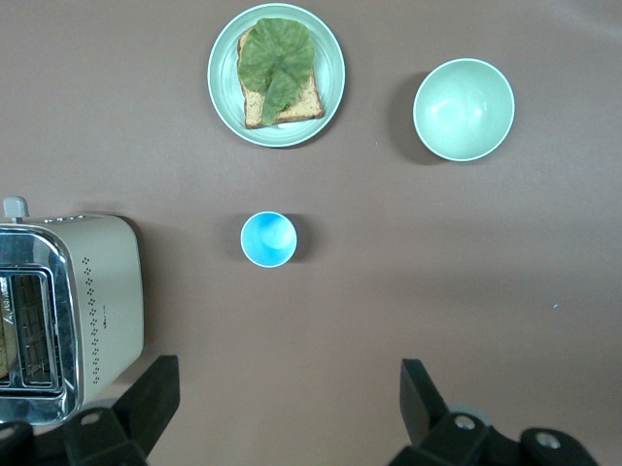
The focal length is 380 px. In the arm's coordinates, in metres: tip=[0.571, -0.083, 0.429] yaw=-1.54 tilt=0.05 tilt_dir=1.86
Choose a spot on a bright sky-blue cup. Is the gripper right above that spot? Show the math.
Bright sky-blue cup: at (268, 238)
Where the gripper would land: (320, 249)
Gap right in the image ~ -0.079 m
Gap up in the image ~ 0.019 m
Image right, in the arm's axes = (cos(yaw), sin(yaw)) = (cos(-1.54), sin(-1.54)) = (0.031, -1.000)
Image up, in the arm's axes = (-sin(yaw), cos(yaw)) = (1.000, 0.031)
Move = gap right * image right + gap up * image up = -0.079 * (0.031, -1.000) + 0.019 * (1.000, 0.031) = (0.017, 0.080) m
Target = tip + move = (0.571, -0.083) + (0.017, 0.080) = (0.588, -0.003) m
Distance to move = sqrt(0.017**2 + 0.080**2) = 0.082 m
Lined up (within 0.02 m)? 0.082 >= 0.02, so no
